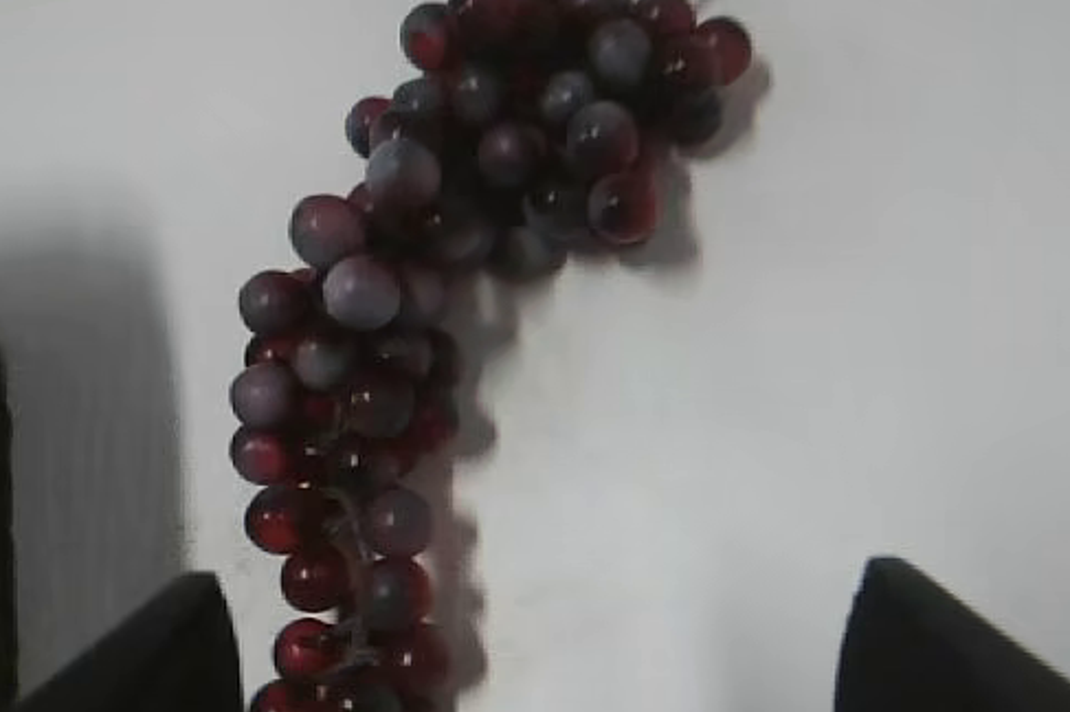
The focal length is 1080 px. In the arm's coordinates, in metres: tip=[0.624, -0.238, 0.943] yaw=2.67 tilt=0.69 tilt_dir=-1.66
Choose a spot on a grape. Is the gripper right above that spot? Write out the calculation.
Grape: pixel (361, 291)
Spot straight below the gripper: (714, 653)
Offset right in the picture: about -0.069 m
Offset up in the picture: about 0.082 m
Picture right, in the arm's axes = (cos(yaw), sin(yaw)) = (cos(2.67), sin(2.67)) = (-0.891, 0.454)
Picture up, in the arm's axes = (-sin(yaw), cos(yaw)) = (-0.454, -0.891)
Move = offset right * picture right + offset up * picture up = -0.069 * (-0.891, 0.454) + 0.082 * (-0.454, -0.891) = (0.024, -0.104) m
New position = tip + move = (0.624, -0.238) + (0.024, -0.104) = (0.648, -0.342) m
Length of the move = sqrt(0.024^2 + (-0.104)^2) = 0.107 m
Lined up (within 0.02 m)? 0.107 >= 0.02, so no
